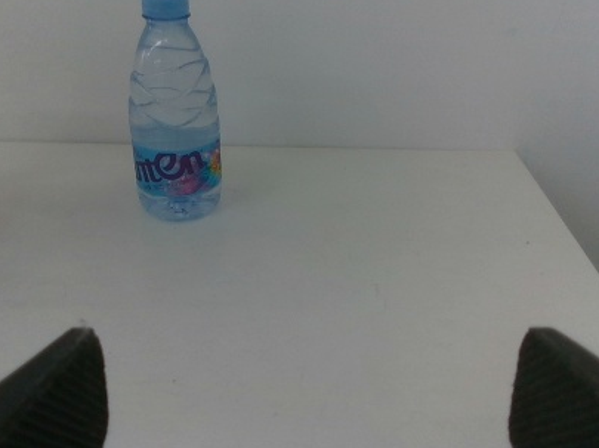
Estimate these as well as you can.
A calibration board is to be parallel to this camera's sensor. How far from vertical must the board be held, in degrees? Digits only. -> 29
